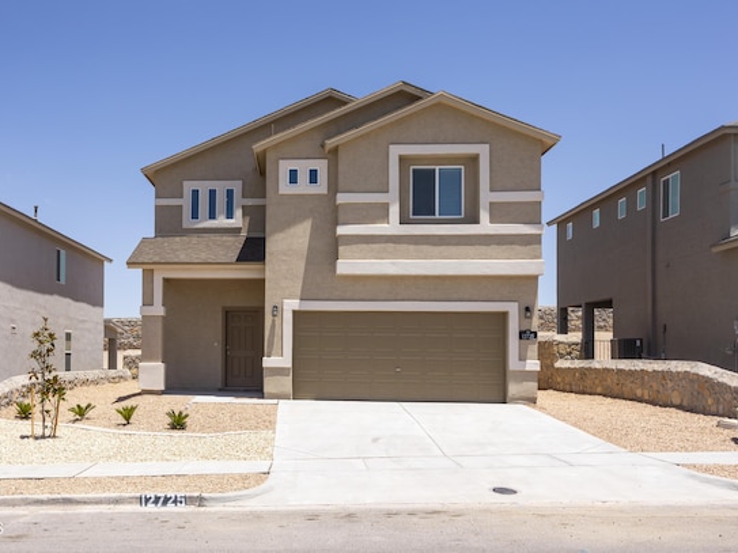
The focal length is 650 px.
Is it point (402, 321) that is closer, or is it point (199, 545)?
point (199, 545)

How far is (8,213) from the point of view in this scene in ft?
65.6

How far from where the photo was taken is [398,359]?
1708 cm

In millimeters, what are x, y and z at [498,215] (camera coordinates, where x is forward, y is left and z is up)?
(16622, -3264, 1550)

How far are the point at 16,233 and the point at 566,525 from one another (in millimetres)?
19509

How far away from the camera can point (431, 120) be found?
16.9 meters

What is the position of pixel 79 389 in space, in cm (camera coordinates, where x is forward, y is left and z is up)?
(1955, 879, -342)

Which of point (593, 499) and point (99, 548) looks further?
point (593, 499)

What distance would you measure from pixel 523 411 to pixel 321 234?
667 cm

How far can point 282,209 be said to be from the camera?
17001mm

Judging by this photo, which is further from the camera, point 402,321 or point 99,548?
point 402,321

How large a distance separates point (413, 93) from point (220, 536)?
14.2 m

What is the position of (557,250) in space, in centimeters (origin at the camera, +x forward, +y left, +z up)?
(3390, -972, 133)

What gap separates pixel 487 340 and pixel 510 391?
142cm

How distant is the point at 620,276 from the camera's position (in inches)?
1045

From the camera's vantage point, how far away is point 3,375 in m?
19.9

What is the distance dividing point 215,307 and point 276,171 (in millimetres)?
4780

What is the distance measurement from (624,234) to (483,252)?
12.0 meters

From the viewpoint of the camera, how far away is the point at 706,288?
2039 cm

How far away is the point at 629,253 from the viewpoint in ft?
84.1

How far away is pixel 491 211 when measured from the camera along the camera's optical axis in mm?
16617

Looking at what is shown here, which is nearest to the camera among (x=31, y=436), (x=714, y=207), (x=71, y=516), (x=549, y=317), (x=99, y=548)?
(x=99, y=548)

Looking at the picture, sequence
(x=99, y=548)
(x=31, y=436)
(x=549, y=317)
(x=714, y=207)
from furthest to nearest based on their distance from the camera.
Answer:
(x=549, y=317) > (x=714, y=207) > (x=31, y=436) > (x=99, y=548)
